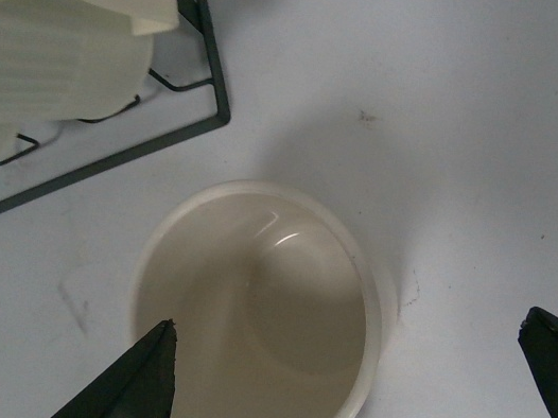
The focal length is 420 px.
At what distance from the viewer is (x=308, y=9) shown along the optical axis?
245 millimetres

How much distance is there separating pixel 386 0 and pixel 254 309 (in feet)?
0.594

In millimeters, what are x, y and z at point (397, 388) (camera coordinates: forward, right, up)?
(196, 57, -86)

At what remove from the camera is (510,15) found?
0.204m

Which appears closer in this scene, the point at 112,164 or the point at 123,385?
the point at 123,385

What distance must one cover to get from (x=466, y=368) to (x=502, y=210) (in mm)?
75

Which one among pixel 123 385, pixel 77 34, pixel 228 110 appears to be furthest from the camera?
pixel 228 110

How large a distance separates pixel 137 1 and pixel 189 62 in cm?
12.0

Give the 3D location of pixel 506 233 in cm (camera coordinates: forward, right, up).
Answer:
(19.0, 10.5, -1.2)

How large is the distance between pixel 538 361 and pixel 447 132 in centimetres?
14.0

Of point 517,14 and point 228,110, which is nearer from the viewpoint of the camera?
point 517,14

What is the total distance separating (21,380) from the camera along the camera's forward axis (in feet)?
0.925

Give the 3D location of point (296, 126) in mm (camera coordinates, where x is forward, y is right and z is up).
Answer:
(236, 10, 45)

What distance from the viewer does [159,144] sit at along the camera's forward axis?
0.263 metres

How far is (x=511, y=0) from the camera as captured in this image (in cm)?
20.5

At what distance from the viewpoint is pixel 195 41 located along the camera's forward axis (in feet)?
0.874

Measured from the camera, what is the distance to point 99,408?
0.070m

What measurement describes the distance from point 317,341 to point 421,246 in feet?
0.233

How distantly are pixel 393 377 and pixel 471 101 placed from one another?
0.458 ft

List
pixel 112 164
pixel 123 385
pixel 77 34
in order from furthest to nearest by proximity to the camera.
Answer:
1. pixel 112 164
2. pixel 77 34
3. pixel 123 385

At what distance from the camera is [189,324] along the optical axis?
0.590 feet

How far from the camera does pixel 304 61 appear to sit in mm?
240

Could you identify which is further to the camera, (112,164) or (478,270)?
(112,164)
